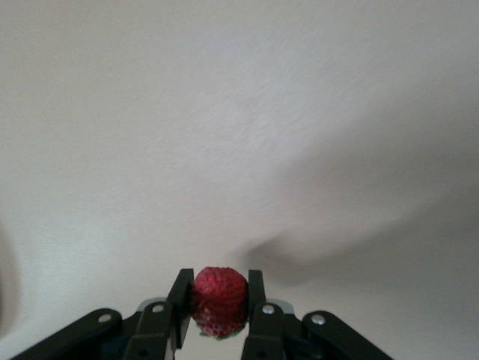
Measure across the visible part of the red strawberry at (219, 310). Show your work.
Physical span ≈ 3.1 cm
Opposite edges: (219, 267), (219, 337)
Apparent span = 337 - 267 = 70 px
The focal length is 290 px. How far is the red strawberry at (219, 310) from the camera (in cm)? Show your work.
Distance = focal length × physical span / apparent span = 290 × 3.1 / 70 = 12.8 cm
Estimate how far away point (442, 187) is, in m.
0.155
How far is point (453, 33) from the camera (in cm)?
14.3
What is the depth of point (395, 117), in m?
0.157
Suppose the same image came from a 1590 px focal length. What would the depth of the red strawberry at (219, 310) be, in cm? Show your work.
Distance = focal length × physical span / apparent span = 1590 × 3.1 / 70 = 70.4 cm
